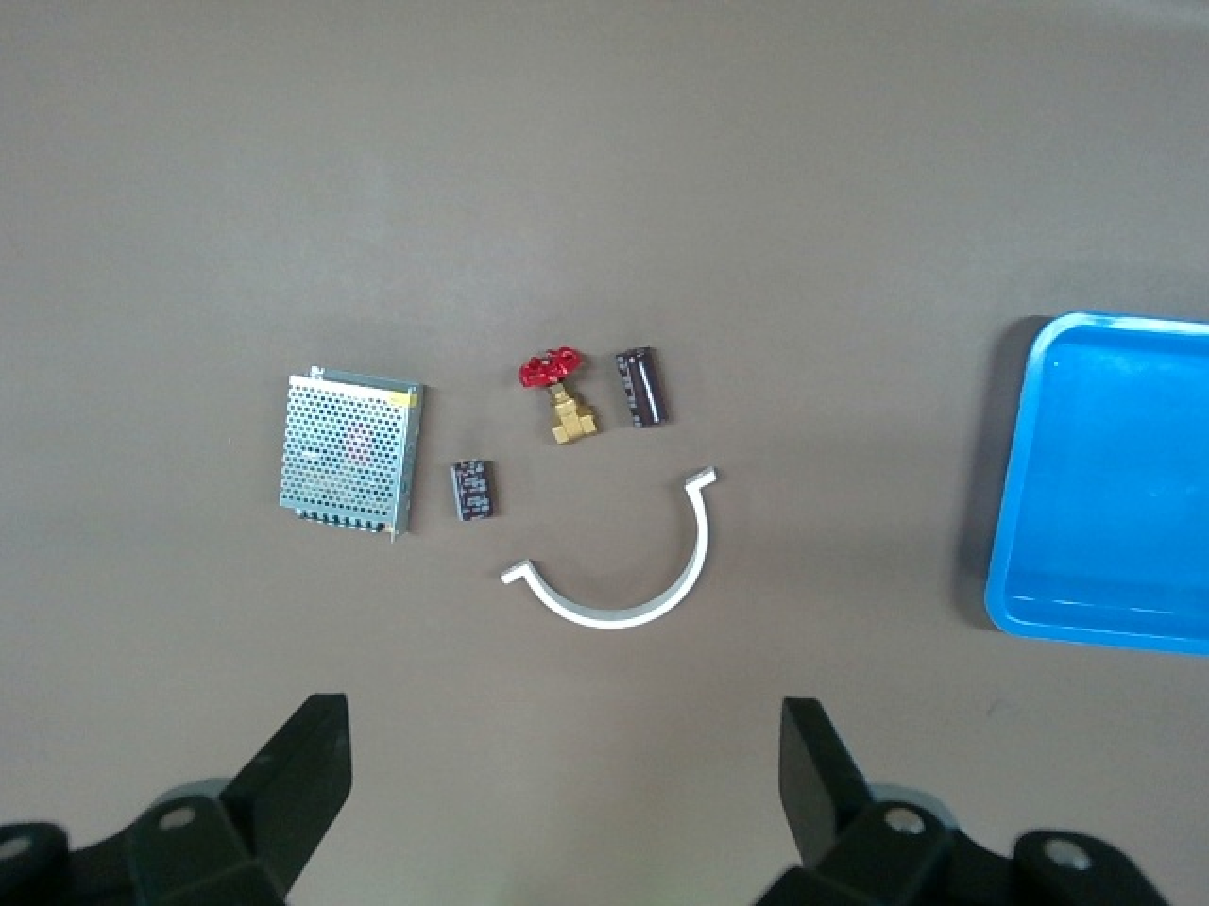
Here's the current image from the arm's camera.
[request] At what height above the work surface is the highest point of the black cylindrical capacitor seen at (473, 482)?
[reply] 1.1 in
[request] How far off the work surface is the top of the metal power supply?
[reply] 1.5 in
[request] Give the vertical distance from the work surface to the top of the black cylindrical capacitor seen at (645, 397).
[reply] 1.1 in
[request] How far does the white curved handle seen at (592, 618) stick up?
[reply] 1.0 in
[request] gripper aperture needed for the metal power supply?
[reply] 4.2 in
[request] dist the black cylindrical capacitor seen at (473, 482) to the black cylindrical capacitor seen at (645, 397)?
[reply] 6.2 in
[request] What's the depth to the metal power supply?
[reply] 23.3 in
